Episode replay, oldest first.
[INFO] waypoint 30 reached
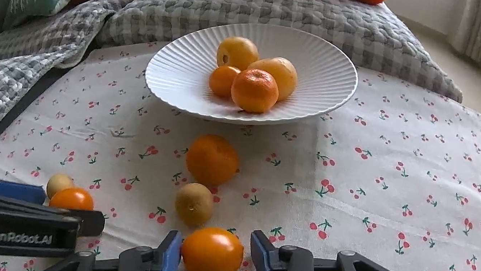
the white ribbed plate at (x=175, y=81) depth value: 25.7 centimeters.
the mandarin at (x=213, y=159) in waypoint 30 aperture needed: 3.7 centimeters.
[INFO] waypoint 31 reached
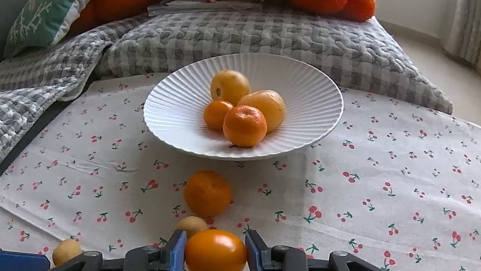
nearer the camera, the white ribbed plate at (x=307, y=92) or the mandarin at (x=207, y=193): The mandarin.
